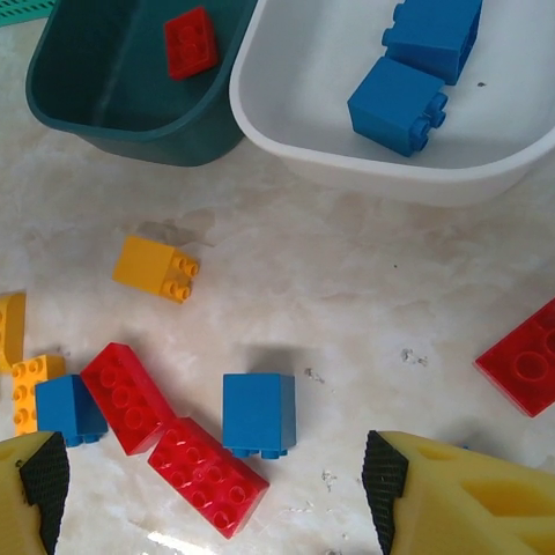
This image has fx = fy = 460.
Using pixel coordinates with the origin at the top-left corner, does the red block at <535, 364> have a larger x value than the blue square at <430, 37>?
Yes
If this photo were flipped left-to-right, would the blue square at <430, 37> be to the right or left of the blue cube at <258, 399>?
Left
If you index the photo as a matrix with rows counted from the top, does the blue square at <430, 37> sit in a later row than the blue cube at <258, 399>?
No
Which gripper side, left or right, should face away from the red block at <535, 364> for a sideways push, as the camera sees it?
Left
